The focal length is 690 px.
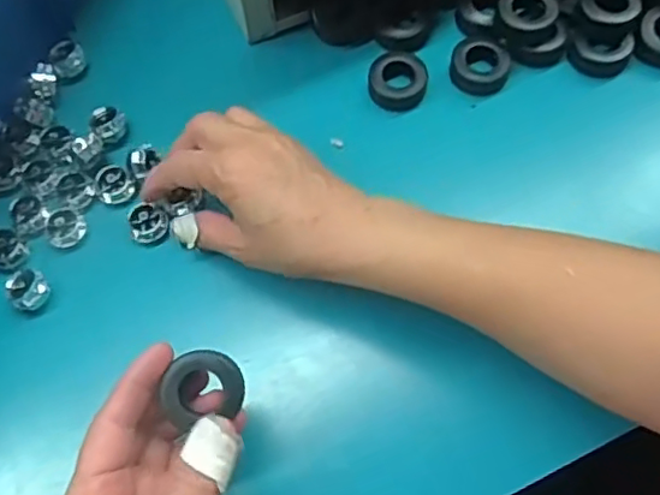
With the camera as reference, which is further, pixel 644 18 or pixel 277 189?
pixel 644 18

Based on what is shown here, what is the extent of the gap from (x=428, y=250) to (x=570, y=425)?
11.1cm

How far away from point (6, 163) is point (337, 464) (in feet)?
0.937

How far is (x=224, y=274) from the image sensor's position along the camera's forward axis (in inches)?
16.16

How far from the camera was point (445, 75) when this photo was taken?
0.474 m

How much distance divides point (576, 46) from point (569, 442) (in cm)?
27.1

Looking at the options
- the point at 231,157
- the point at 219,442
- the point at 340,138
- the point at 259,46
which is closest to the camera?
the point at 219,442

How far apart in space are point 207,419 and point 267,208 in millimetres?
115

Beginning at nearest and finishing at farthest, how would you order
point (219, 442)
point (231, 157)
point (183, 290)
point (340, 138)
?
point (219, 442), point (231, 157), point (183, 290), point (340, 138)

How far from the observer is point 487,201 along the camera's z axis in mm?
455

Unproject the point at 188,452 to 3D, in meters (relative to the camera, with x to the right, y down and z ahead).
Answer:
(-0.062, 0.089, 0.291)

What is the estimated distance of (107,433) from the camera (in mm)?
295

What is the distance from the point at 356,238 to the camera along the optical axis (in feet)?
1.139

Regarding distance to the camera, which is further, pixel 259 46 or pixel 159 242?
pixel 259 46

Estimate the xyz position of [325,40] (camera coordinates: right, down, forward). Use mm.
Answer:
(-4, -148, 495)

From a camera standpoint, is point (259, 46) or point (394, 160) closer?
point (394, 160)

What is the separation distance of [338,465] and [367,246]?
0.122 metres

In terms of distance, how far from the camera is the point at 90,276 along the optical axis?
1.374 feet

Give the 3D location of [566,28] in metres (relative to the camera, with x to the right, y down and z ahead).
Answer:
(0.160, -0.149, 0.481)

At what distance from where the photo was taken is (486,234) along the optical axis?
349 millimetres

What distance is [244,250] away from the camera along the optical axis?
1.220 ft

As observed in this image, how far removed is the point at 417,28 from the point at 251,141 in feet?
0.592

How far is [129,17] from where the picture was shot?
52.0 centimetres
